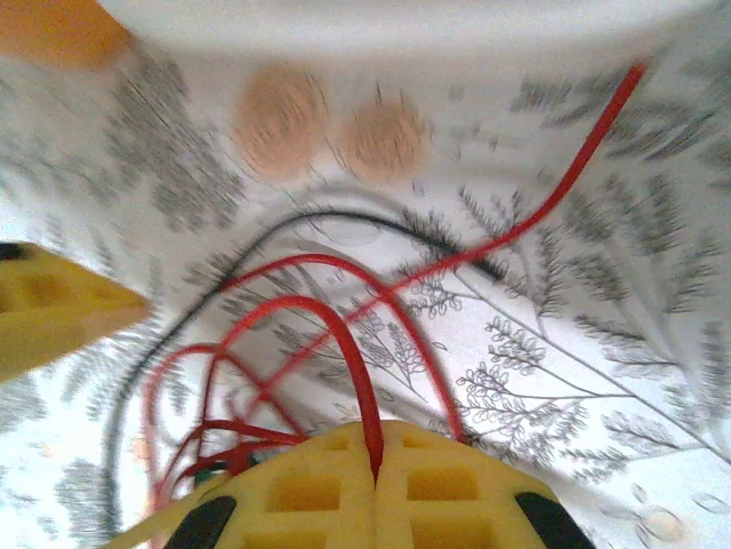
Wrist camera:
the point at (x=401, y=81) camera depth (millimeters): 140
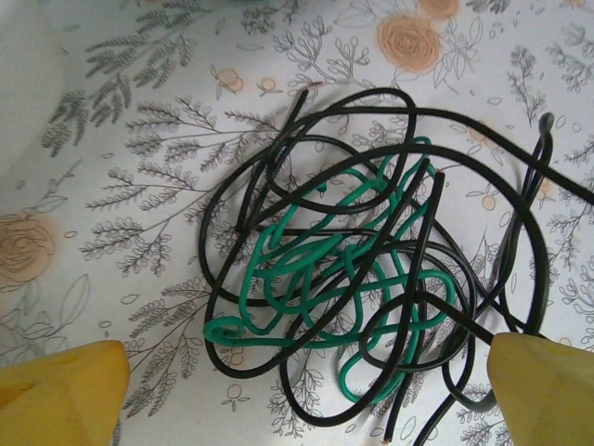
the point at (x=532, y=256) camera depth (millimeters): 191
